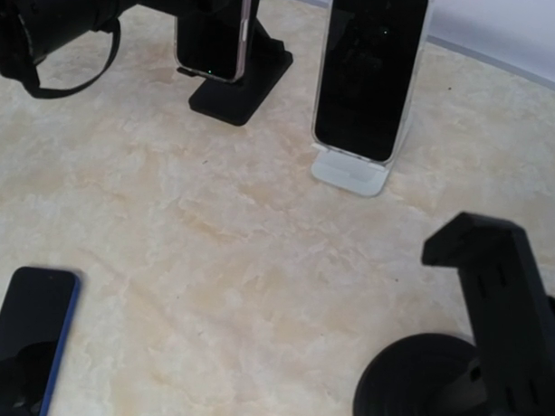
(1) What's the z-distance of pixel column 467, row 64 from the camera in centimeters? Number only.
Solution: 47.9
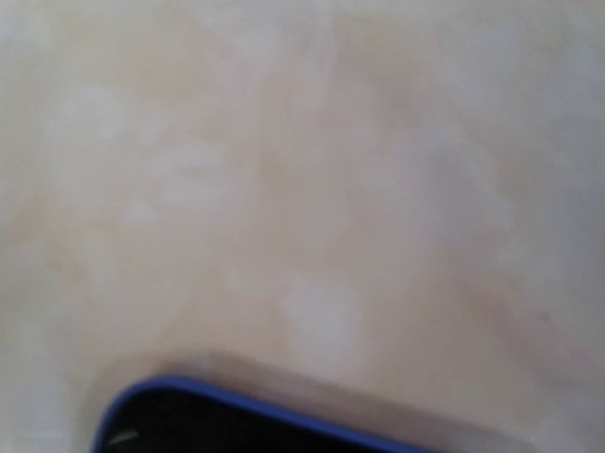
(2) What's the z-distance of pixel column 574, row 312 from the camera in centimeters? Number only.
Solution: 9.9
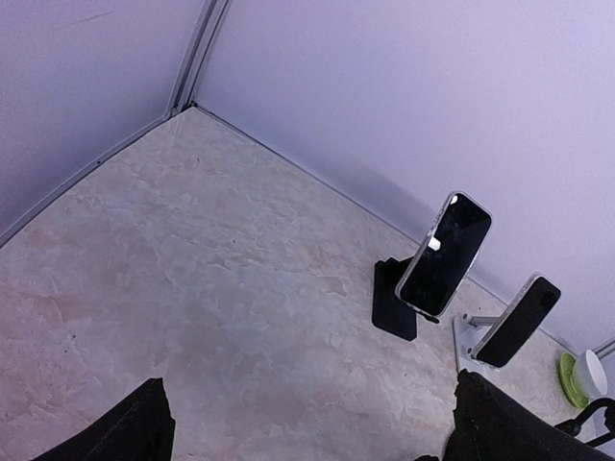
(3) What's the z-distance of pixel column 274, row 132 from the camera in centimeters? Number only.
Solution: 57.2
